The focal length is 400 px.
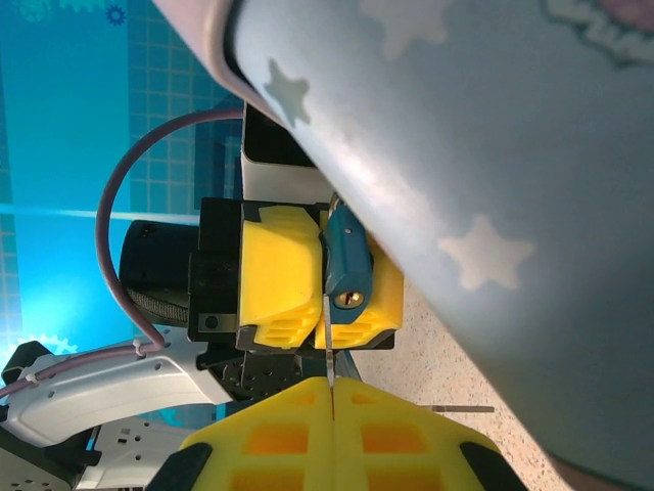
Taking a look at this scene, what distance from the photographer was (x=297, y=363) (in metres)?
0.302

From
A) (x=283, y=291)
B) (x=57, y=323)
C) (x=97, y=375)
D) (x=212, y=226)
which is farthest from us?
(x=57, y=323)

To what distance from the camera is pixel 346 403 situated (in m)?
0.077

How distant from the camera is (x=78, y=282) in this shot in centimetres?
72.0

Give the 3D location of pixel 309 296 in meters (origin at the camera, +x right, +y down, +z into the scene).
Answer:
(-0.006, 0.013, 0.114)

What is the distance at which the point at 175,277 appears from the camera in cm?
24.2

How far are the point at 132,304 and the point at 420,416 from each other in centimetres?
22.4

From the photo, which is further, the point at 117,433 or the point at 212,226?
the point at 117,433

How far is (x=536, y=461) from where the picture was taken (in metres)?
0.233

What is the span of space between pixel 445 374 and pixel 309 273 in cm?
28.3

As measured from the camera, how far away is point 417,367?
414mm

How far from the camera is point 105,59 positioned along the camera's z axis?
0.652 m

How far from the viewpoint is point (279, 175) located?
7.59 inches

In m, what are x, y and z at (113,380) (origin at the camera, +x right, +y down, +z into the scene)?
(-0.167, 0.102, 0.310)

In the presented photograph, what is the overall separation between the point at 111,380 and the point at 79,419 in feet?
0.195

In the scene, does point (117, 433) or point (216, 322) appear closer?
point (216, 322)

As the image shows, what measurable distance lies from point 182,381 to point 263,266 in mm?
225
